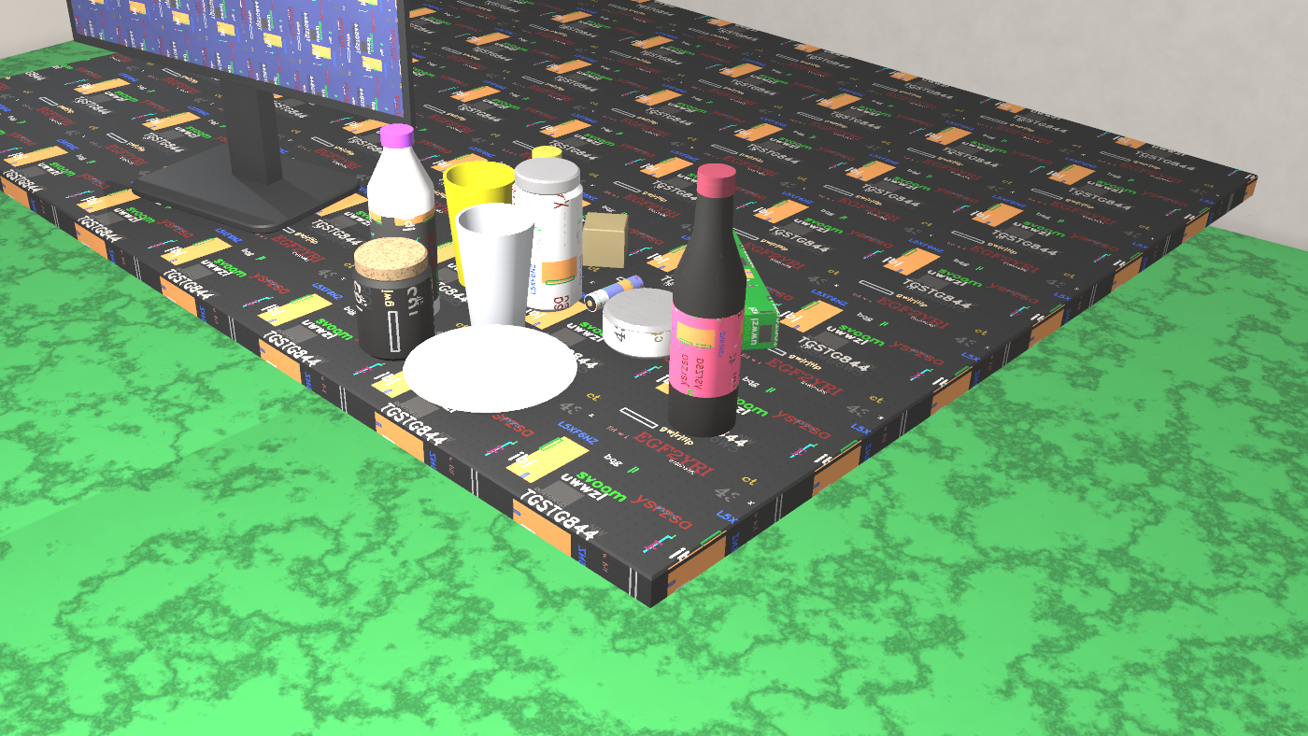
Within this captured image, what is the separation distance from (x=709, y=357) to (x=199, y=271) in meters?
0.587

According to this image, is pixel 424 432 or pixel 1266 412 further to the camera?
pixel 1266 412

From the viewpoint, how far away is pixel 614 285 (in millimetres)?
1349

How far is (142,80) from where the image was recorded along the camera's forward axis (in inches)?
73.71

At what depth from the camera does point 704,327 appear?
109.6 cm

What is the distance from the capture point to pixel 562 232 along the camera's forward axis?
128.8 cm

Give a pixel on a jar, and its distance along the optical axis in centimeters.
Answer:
[392, 297], 120.2 centimeters

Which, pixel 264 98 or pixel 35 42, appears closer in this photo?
pixel 264 98

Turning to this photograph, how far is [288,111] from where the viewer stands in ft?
5.867

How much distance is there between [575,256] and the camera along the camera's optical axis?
1.312 meters

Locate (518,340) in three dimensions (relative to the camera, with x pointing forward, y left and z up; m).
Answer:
(1.252, 0.125, 0.026)

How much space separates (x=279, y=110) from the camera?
70.48 inches

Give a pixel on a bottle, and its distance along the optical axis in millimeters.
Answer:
(707,314), 1090 millimeters

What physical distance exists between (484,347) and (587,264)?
0.213 meters

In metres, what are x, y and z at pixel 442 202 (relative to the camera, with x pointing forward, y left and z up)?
(1.553, 0.243, 0.191)

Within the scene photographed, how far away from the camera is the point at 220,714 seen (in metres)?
1.800

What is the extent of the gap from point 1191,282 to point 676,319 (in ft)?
7.387

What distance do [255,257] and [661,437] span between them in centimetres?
53.0

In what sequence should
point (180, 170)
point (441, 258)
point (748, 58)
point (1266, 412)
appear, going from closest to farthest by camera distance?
point (441, 258)
point (180, 170)
point (748, 58)
point (1266, 412)
